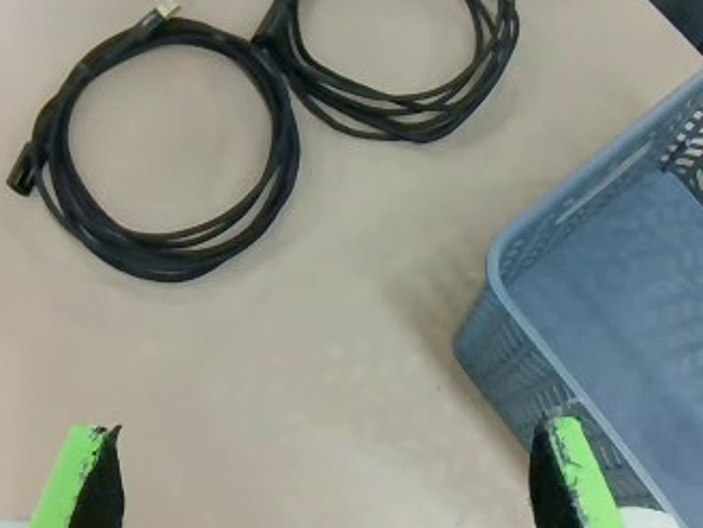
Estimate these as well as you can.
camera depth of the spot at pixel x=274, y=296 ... 442 mm
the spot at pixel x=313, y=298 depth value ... 443 mm
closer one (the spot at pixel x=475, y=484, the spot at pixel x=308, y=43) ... the spot at pixel x=475, y=484
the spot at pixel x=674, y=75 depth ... 523 mm
